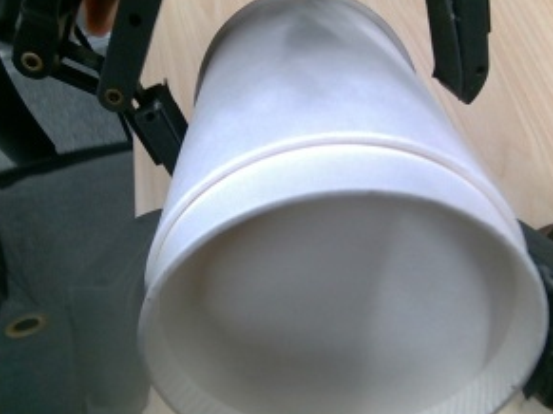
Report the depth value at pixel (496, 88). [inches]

11.0 in

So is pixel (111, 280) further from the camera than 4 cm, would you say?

Yes

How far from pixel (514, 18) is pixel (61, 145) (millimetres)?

1181 mm

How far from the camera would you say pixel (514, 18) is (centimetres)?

30.1 cm

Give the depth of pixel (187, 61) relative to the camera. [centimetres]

33.6 cm

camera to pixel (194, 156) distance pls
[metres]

0.070 m

